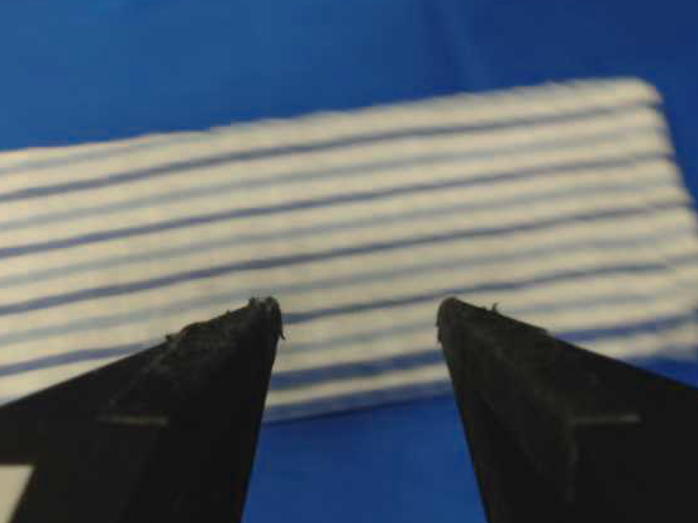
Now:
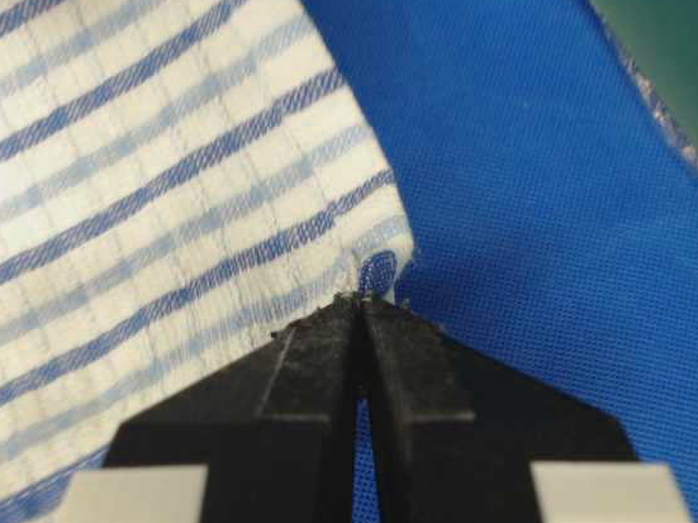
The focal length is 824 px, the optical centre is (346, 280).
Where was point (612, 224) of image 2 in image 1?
out of view
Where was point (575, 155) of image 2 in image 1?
out of view
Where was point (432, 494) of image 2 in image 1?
on the gripper
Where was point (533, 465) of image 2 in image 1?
on the gripper
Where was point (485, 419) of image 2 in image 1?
on the gripper
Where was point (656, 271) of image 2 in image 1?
out of view
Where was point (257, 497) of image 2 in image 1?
on the gripper
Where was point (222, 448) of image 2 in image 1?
on the gripper
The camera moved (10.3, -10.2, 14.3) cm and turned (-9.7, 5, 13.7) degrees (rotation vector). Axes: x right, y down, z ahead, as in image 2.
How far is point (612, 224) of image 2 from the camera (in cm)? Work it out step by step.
In image 1: out of view, so can't triangulate
Depth ~ 21.8 cm
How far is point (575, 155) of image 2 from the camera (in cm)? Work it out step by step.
In image 1: out of view, so can't triangulate
Depth ~ 22.5 cm
